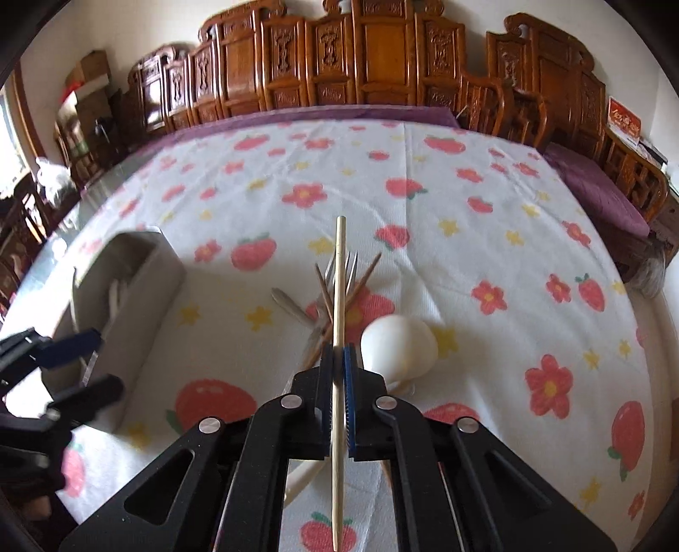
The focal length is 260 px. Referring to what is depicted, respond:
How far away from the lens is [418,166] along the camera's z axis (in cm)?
34.3

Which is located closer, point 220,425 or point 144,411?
point 220,425

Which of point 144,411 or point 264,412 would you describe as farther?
point 144,411

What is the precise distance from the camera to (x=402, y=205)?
28.5 centimetres

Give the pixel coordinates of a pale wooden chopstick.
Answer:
(339,293)

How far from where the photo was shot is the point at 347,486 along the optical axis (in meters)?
0.13

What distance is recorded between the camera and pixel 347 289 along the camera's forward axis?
219 millimetres

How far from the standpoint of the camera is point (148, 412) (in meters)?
0.16

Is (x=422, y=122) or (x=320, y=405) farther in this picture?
(x=422, y=122)

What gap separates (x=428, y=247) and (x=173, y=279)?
0.846ft

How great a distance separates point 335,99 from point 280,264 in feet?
3.57

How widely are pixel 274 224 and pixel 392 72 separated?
1.04 meters

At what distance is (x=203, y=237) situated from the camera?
0.930 feet

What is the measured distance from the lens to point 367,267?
0.23 meters

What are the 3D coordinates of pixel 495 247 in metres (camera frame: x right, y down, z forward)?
(0.166, -0.041, 0.237)

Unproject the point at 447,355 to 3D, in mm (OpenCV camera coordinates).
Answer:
(81, 51, 177)

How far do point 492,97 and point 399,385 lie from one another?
80.7 centimetres

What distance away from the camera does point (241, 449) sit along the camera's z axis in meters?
0.07
